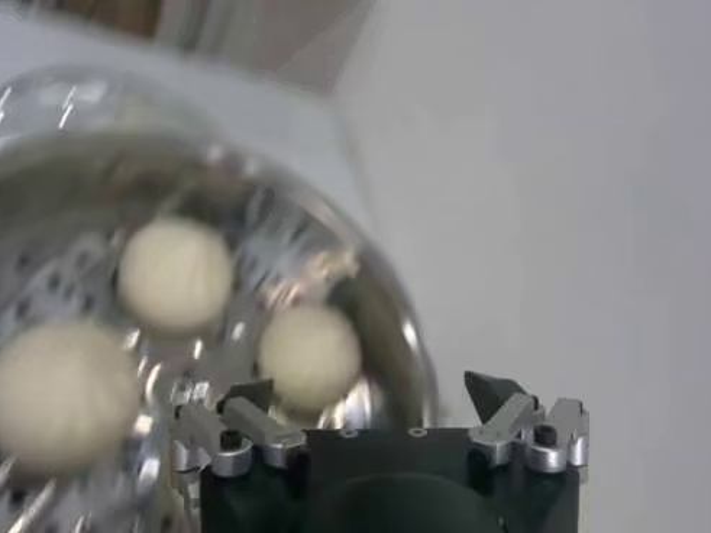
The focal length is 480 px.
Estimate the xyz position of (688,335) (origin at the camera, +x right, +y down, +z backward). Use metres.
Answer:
(0.283, 0.058, -0.404)

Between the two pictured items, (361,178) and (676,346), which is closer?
(676,346)

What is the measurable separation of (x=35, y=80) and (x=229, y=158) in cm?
39.9

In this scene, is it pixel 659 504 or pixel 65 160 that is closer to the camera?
pixel 65 160

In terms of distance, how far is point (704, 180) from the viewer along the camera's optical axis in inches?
15.97

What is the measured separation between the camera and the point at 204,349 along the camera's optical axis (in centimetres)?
32.2

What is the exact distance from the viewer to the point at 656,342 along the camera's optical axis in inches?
16.60

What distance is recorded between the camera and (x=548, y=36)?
0.534 metres

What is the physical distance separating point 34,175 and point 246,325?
0.531ft

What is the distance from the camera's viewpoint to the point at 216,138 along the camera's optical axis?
64.8 centimetres

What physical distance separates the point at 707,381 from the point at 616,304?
0.095 metres

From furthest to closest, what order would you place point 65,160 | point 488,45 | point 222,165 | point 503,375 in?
point 488,45
point 503,375
point 222,165
point 65,160

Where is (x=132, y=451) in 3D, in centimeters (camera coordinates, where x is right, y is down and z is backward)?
(-12.7, 10.5, -26.6)

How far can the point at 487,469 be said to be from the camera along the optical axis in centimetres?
14.7

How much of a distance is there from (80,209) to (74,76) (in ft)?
1.224

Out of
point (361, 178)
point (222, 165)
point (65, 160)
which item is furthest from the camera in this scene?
point (361, 178)

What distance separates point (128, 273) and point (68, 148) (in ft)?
0.264

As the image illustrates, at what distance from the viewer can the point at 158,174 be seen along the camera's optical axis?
1.087 feet

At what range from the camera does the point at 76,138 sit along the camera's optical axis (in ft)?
0.918

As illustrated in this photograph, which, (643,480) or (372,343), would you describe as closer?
(372,343)

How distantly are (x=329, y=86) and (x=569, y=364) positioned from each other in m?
0.639

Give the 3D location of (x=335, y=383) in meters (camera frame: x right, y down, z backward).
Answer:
(-0.014, 0.078, -0.317)

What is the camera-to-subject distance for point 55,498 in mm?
236
